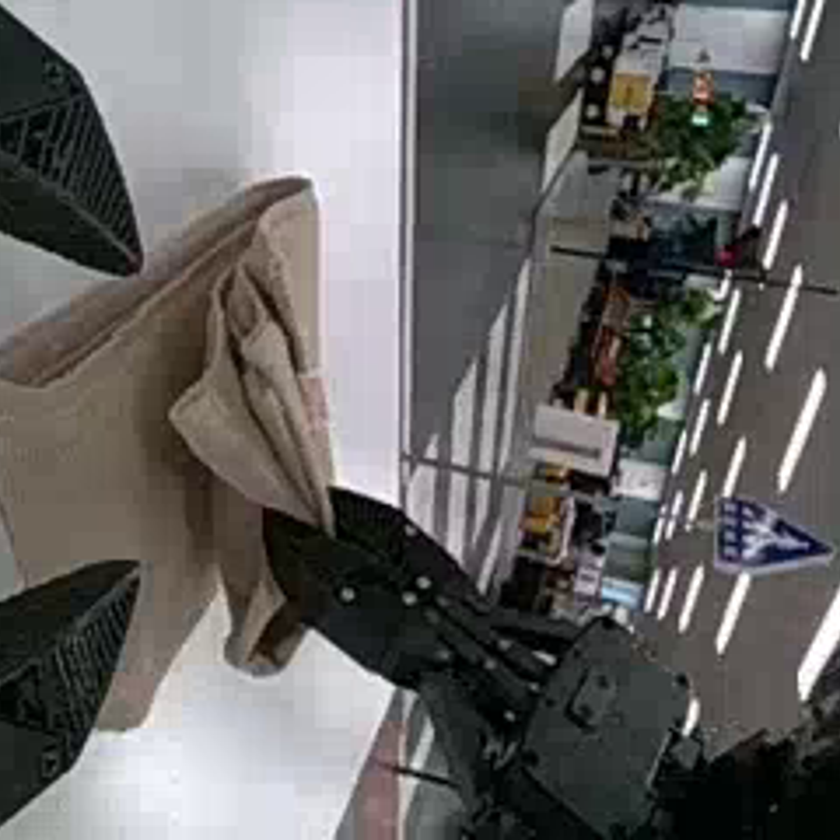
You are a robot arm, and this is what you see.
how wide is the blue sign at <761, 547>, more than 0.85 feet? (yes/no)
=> yes
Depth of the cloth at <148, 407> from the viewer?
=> 1.0 feet
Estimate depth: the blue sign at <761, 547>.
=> 10.7 feet
